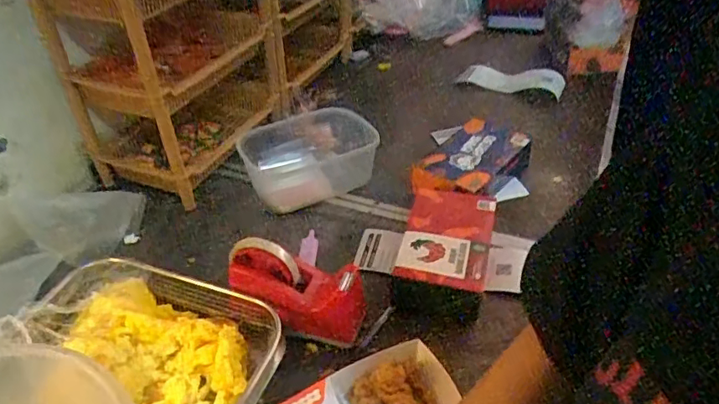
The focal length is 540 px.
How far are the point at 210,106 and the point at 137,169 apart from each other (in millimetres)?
171

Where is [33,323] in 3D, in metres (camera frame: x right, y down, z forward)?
(-0.371, 0.138, 0.618)

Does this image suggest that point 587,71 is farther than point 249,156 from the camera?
Yes

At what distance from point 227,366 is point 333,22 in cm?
81.8

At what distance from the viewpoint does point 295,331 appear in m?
0.642

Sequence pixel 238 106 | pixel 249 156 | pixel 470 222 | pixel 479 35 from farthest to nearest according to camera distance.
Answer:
1. pixel 479 35
2. pixel 238 106
3. pixel 249 156
4. pixel 470 222

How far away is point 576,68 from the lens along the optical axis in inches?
42.76

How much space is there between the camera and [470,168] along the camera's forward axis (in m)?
0.819

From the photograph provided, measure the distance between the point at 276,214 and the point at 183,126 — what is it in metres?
0.271

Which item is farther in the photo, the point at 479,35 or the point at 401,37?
the point at 479,35

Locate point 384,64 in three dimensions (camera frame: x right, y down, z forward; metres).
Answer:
(0.052, -0.292, 1.154)

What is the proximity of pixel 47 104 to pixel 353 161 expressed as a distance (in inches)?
18.65

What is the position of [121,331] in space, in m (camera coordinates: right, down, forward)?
(-0.268, 0.145, 0.611)

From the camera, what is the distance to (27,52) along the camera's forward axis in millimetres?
773

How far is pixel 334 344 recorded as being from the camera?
0.653 metres

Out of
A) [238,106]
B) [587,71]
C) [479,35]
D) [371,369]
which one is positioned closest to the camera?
[371,369]

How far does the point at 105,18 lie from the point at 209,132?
0.320 meters

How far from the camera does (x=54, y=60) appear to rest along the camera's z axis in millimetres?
775

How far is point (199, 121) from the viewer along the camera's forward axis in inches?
38.24

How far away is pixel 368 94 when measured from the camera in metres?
1.135

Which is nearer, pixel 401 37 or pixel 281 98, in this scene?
pixel 281 98

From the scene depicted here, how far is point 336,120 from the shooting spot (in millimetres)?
936

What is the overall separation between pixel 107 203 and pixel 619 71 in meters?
0.989
